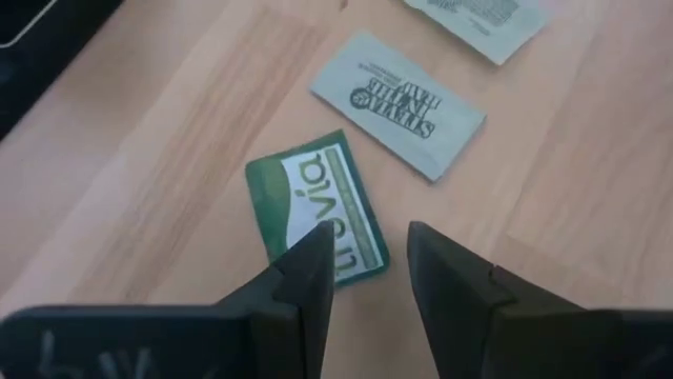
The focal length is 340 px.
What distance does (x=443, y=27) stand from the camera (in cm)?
13.9

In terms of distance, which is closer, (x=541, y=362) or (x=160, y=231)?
(x=541, y=362)

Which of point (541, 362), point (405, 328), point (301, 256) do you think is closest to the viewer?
point (541, 362)

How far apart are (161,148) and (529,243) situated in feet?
0.454

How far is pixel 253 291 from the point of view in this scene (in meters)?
0.064

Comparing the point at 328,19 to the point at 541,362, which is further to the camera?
the point at 328,19

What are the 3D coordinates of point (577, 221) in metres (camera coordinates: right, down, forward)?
(0.083, 0.011, 0.115)

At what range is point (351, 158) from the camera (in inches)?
4.90

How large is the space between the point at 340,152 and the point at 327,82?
0.030 meters

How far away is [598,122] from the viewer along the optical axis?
125 mm

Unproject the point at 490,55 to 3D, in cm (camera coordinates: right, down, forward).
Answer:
(6.1, -5.2, 13.3)

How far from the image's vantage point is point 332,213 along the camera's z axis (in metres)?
0.119

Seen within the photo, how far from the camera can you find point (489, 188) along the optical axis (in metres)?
0.120

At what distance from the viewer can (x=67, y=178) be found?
13.1 centimetres

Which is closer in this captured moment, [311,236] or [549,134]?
[311,236]

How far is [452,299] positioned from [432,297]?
0.036 feet

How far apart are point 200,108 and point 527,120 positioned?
0.126 metres

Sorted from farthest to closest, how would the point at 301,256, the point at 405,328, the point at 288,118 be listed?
the point at 288,118
the point at 405,328
the point at 301,256

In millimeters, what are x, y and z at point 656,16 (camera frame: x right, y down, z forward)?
(129, -69, 135)

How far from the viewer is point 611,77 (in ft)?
0.424

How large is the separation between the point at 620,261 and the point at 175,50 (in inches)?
7.30

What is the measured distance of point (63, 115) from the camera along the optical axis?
5.47 inches

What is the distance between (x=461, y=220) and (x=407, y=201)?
1.9 centimetres
